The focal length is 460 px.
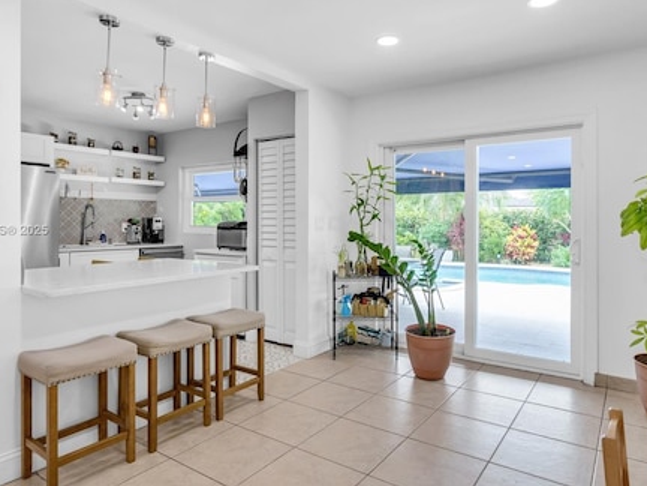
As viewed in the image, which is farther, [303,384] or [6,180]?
[303,384]

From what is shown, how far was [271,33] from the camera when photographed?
3111mm

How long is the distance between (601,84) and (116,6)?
336 cm

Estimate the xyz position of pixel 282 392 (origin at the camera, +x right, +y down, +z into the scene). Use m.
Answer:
(-0.30, 1.10, 3.44)

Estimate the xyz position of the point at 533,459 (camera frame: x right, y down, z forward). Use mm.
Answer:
(1116, 1145, 2435)

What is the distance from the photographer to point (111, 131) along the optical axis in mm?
6159

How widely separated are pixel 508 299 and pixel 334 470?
2.34m

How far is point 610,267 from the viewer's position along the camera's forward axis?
3389 millimetres

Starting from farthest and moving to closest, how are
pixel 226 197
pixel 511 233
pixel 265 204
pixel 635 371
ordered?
pixel 226 197 > pixel 265 204 > pixel 511 233 > pixel 635 371

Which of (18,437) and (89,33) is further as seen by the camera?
(89,33)

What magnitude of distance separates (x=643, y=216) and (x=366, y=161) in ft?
8.08

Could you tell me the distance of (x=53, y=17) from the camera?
115 inches

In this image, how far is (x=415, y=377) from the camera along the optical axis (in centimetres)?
371

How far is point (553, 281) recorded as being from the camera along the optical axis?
374 cm

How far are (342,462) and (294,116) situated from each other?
10.4 feet

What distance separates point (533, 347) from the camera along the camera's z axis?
3882 mm

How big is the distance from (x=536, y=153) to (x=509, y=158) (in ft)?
0.70

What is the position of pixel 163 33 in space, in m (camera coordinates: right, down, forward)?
(-0.99, -1.30, 2.86)

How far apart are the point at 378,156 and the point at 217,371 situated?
2.61m

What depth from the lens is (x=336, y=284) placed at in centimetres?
454

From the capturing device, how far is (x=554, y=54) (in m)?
3.39

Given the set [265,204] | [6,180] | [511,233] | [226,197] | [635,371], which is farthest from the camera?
[226,197]

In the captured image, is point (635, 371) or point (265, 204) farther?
point (265, 204)
